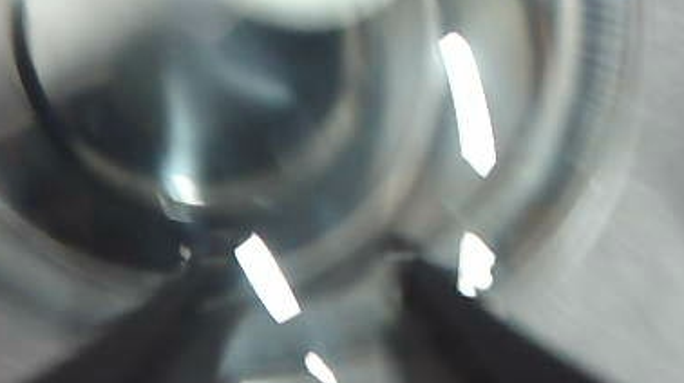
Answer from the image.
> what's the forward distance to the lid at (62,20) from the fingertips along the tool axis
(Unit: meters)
0.144 m
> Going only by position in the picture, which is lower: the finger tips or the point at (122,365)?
The point at (122,365)
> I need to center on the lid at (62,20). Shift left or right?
Left
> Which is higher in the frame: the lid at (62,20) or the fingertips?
The lid at (62,20)
